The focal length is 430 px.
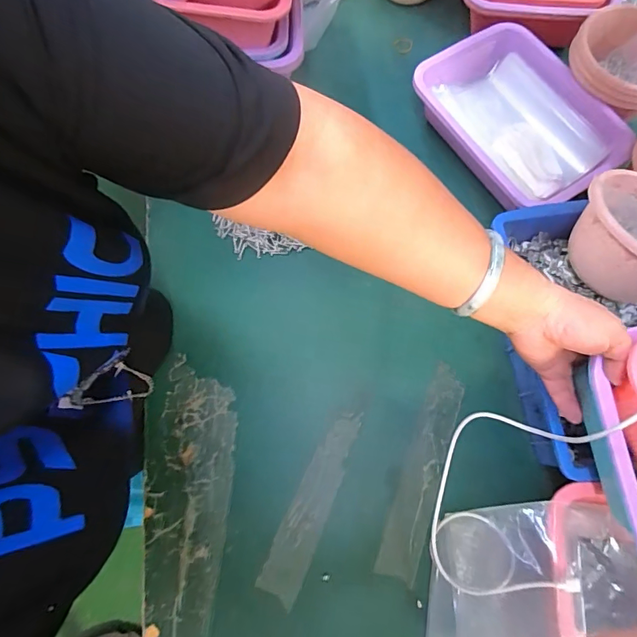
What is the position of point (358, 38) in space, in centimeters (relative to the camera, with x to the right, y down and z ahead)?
(6.7, -46.1, 68.4)

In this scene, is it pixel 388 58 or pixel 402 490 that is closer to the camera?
pixel 402 490

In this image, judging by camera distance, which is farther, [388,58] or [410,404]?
[388,58]

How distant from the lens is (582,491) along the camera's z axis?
0.387 metres

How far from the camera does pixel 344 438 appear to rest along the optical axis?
490 mm

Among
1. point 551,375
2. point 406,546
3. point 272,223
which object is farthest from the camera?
point 406,546

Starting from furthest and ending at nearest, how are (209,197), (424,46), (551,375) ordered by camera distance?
(424,46)
(551,375)
(209,197)

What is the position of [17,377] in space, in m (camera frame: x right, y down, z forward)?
(-0.125, 0.024, 0.195)

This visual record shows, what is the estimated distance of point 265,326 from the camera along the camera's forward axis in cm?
54.2

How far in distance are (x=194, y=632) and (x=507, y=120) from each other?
71.1 cm

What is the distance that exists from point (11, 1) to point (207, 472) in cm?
44.3

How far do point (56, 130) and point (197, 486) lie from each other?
406 mm

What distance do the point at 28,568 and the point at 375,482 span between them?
349mm

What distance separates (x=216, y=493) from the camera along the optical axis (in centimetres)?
48.6

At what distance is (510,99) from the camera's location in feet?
1.935

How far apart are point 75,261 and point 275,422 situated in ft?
1.085

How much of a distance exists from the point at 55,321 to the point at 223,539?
1.136 feet

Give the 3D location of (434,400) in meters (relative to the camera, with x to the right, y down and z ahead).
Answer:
(0.137, 0.096, 0.494)

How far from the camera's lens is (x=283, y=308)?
54.5 cm

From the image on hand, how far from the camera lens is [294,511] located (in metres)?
0.475

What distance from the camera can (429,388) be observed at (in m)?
0.495

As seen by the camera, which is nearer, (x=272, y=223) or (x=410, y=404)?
(x=272, y=223)

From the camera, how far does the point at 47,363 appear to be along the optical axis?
0.689ft
